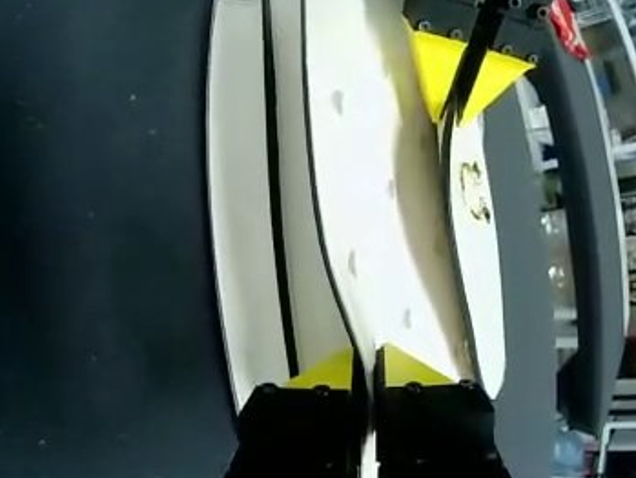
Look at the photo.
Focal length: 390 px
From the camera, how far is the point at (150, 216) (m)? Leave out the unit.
0.120
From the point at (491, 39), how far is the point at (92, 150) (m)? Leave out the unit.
0.145
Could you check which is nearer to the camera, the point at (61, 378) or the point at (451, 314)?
point at (61, 378)
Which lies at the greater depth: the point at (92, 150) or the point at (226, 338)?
point at (226, 338)
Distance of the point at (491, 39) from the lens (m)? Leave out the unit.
0.119
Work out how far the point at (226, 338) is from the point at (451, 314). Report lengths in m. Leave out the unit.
0.089
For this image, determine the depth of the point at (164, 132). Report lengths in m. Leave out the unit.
0.125
